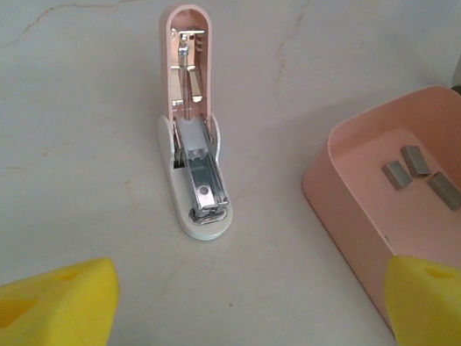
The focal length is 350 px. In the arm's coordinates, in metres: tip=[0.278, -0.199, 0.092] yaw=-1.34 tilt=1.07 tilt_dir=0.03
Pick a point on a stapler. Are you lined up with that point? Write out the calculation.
Stapler: at (199, 173)
Spot straight below the gripper: (194, 314)
Error right in the picture ≈ -0.006 m
Error up in the picture ≈ 0.060 m
Picture right, in the arm's axes = (cos(yaw), sin(yaw)) = (cos(-1.34), sin(-1.34)) = (0.229, -0.973)
Picture up, in the arm's axes = (-sin(yaw), cos(yaw)) = (0.973, 0.229)
Move = error right × picture right + error up × picture up = -0.006 × (0.229, -0.973) + 0.060 × (0.973, 0.229) = (0.057, 0.020) m
New position = tip + move = (0.278, -0.199) + (0.057, 0.020) = (0.335, -0.179) m
Length of the move = √(0.057² + 0.020²) = 0.060 m
Lined up (within 0.02 m)? 0.060 ≥ 0.02, so no
